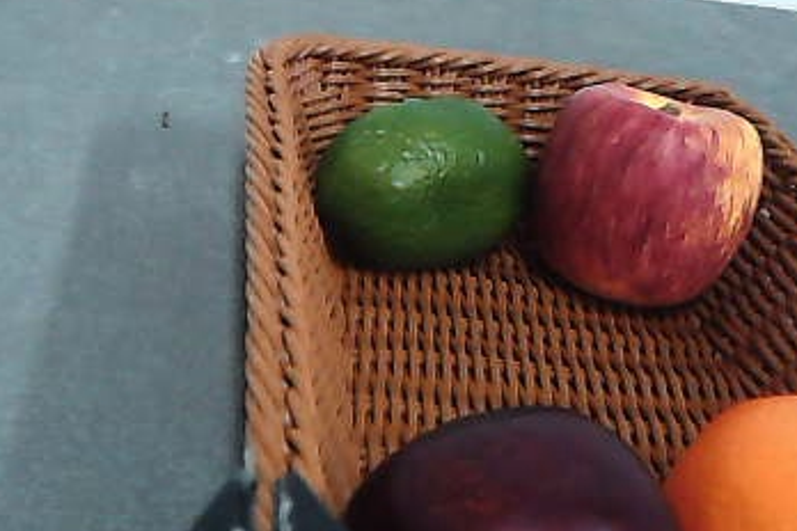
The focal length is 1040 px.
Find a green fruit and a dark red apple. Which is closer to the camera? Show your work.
Green fruit: at (420, 179), depth ≈ 33.3 cm
Dark red apple: at (516, 522), depth ≈ 19.5 cm
Compare the depths: 19.5 < 33.3
Closer: dark red apple
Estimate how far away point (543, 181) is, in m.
0.355
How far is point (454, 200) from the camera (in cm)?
33.8
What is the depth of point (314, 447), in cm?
20.9
